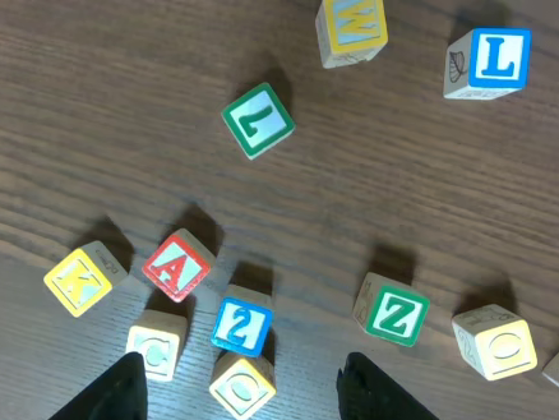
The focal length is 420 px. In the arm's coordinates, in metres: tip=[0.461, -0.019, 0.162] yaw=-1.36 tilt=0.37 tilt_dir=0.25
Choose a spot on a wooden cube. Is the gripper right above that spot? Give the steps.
Wooden cube: at (81, 280)
Where the gripper would land: (241, 261)
Gap right in the image ≈ -0.091 m
Gap up in the image ≈ -0.008 m
Image right, in the arm's axes = (cos(yaw), sin(yaw)) = (cos(-1.36), sin(-1.36)) = (0.209, -0.978)
Image up, in the arm's axes = (-sin(yaw), cos(yaw)) = (0.978, 0.209)
Move = gap right * image right + gap up * image up = -0.091 * (0.209, -0.978) + (-0.008) * (0.978, 0.209) = (-0.027, 0.087) m
New position = tip + move = (0.461, -0.019) + (-0.027, 0.087) = (0.434, 0.068) m
Length of the move = sqrt((-0.027)^2 + 0.087^2) = 0.091 m
Lined up (within 0.02 m)? 0.091 >= 0.02, so no
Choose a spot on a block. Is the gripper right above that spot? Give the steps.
Block: at (489, 55)
Where the gripper would land: (241, 261)
Gap right in the image ≈ 0.129 m
Gap up in the image ≈ 0.116 m
Image right, in the arm's axes = (cos(yaw), sin(yaw)) = (cos(-1.36), sin(-1.36)) = (0.209, -0.978)
Image up, in the arm's axes = (-sin(yaw), cos(yaw)) = (0.978, 0.209)
Move = gap right * image right + gap up * image up = 0.129 * (0.209, -0.978) + 0.116 * (0.978, 0.209) = (0.140, -0.102) m
New position = tip + move = (0.461, -0.019) + (0.140, -0.102) = (0.601, -0.121) m
Length of the move = sqrt(0.140^2 + (-0.102)^2) = 0.173 m
Lined up (within 0.02 m)? 0.173 >= 0.02, so no
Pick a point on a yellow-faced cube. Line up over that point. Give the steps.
Yellow-faced cube: at (493, 332)
Where the gripper would land: (241, 261)
Gap right in the image ≈ 0.143 m
Gap up in the image ≈ -0.034 m
Image right, in the arm's axes = (cos(yaw), sin(yaw)) = (cos(-1.36), sin(-1.36)) = (0.209, -0.978)
Image up, in the arm's axes = (-sin(yaw), cos(yaw)) = (0.978, 0.209)
Move = gap right * image right + gap up * image up = 0.143 * (0.209, -0.978) + (-0.034) * (0.978, 0.209) = (-0.003, -0.147) m
New position = tip + move = (0.461, -0.019) + (-0.003, -0.147) = (0.458, -0.166) m
Length of the move = sqrt((-0.003)^2 + (-0.147)^2) = 0.147 m
Lined up already (within 0.02 m)? 0.147 >= 0.02, so no
